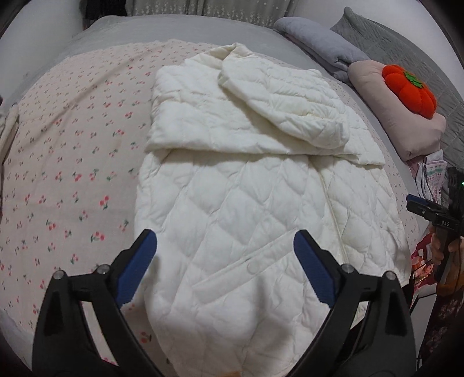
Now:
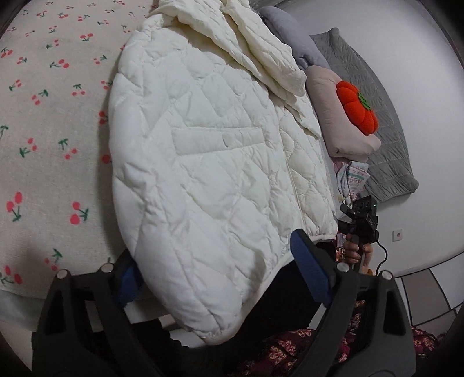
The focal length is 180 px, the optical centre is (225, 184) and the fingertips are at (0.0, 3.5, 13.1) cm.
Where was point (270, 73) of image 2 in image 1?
[300, 139]
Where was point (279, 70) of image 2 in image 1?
[307, 136]
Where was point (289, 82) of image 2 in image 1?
[324, 143]
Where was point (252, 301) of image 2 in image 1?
out of view
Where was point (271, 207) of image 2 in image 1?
[304, 314]
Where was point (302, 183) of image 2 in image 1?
[356, 259]
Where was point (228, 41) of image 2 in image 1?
[236, 134]
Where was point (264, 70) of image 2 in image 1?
[293, 139]
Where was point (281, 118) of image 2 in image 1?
[329, 184]
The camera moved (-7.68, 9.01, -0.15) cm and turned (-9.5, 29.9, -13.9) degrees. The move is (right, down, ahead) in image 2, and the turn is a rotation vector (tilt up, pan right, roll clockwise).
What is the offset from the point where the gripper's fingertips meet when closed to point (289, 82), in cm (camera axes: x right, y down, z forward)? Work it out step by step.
In image 1: (324, 143)
Lens distortion: large, but it mostly cancels out here
Corrected for the turn = (324, 143) rotated by (9.5, -29.9, 13.9) degrees = (233, 130)
Shift in x = 233 - 289 = -56 px
Pixels from centre = 233 - 225 = 8 px
Depth = (focal length * move right - pixels from centre * move ahead) / shift = (180 * (-7.68) - 8 * (-0.15)) / (-56) = (-1382.4 - (-1.2)) / (-56) = -1381.2 / (-56) = 24.7 cm
Right of the camera: about 10.5 cm
Down from the camera: about -16.7 cm
Offset = (right, down, depth) - fingertips = (10.5, -16.7, 24.7) - (0.0, 3.5, 13.1) = (10.5, -20.2, 11.6) cm
Between the fingers? no
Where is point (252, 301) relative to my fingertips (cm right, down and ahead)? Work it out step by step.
In image 1: out of view, so can't triangulate
Depth by eye: about 12.4 cm
Right of the camera: about 2.3 cm
Down from the camera: about 9.7 cm
Offset = (right, down, depth) - fingertips = (2.3, 9.7, 12.4) - (0.0, 3.5, 13.1) = (2.3, 6.2, -0.7) cm
Between the fingers? no
